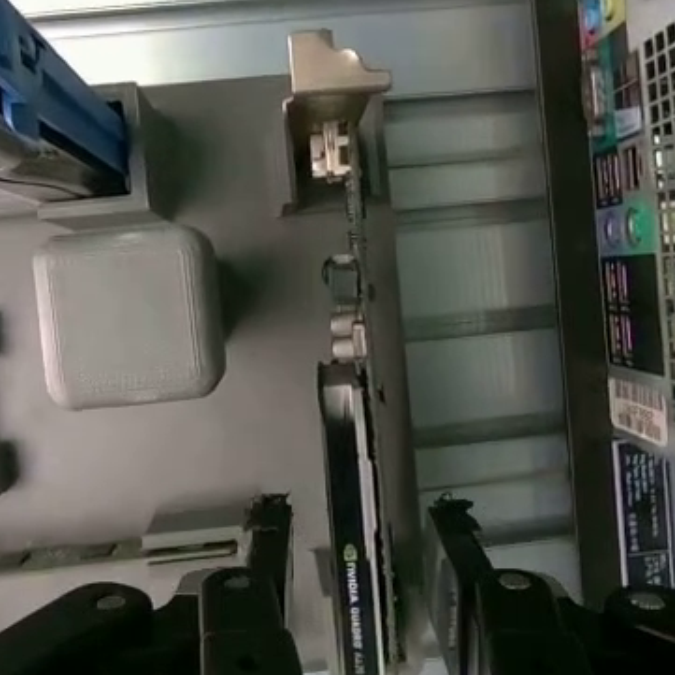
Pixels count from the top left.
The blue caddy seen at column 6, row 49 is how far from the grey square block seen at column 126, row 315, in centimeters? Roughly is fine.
They're about 5 centimeters apart.

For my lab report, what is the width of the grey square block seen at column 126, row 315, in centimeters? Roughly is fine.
Something like 3 centimeters.

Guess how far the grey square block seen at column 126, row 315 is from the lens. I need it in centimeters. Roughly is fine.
Roughly 12 centimeters.

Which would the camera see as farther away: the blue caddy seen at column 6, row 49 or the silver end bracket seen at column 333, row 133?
The silver end bracket is deeper.

